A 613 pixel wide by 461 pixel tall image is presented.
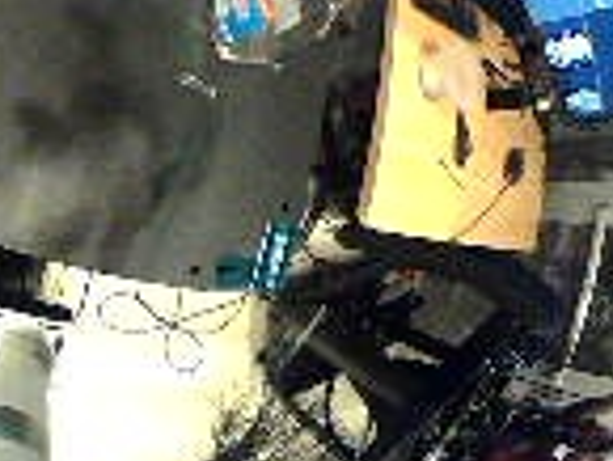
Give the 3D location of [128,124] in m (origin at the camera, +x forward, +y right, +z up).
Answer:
(0.259, -0.168, 0.094)

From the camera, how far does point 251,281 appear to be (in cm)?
40.4

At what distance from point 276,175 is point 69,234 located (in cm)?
24.0

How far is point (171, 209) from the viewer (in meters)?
0.309

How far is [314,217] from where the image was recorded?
1.447 meters

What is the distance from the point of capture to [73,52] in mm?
205

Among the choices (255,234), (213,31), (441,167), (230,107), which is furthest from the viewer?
(441,167)

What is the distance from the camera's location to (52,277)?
91.5 cm

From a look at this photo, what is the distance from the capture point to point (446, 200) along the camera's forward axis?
2.246 ft

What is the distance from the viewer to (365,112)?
1346 mm

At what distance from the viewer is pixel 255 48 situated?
25.5 centimetres

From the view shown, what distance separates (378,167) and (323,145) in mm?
923

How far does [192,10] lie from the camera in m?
0.266

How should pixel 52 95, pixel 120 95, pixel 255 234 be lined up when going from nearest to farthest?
pixel 52 95 < pixel 120 95 < pixel 255 234

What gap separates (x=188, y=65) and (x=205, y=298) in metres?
1.159

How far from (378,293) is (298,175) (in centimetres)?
131.3

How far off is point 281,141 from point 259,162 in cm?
3.9

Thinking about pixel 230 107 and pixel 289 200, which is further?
pixel 289 200

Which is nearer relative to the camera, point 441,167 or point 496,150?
point 441,167

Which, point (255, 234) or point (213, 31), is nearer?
point (213, 31)

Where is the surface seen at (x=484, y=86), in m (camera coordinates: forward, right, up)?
(0.770, 0.499, 0.338)

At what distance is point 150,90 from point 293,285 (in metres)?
1.313

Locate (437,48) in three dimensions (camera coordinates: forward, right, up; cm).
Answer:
(59.1, 29.7, 35.0)
